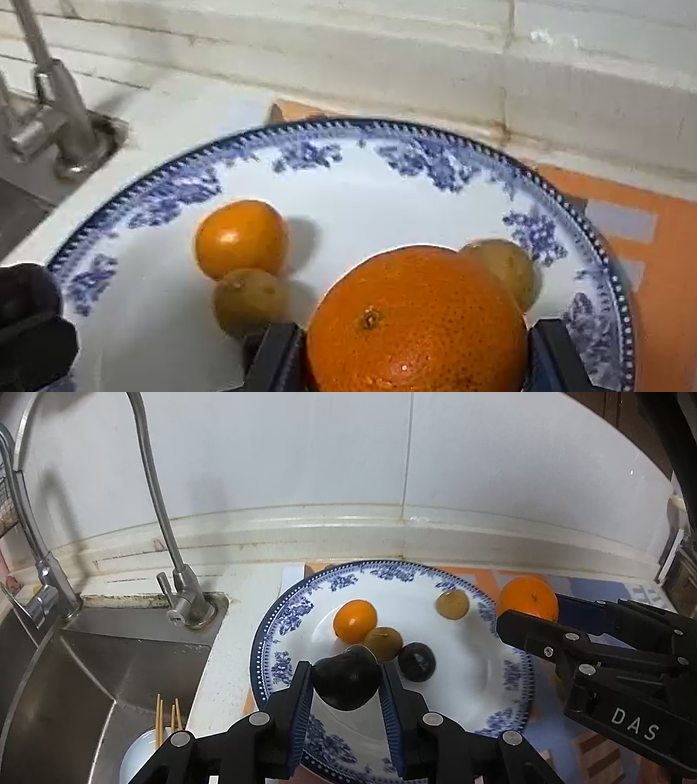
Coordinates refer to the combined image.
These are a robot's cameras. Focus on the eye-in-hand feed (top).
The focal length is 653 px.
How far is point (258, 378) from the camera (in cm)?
9.6
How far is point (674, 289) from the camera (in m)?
0.216
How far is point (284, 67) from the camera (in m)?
0.333
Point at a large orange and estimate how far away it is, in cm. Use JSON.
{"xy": [420, 352], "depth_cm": 10.1}
